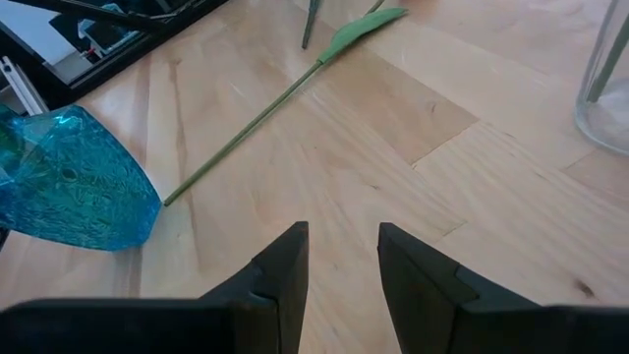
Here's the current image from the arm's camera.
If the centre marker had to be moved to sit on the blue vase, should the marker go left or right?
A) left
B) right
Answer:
A
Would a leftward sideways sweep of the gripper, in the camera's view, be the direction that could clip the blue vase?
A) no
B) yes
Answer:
B
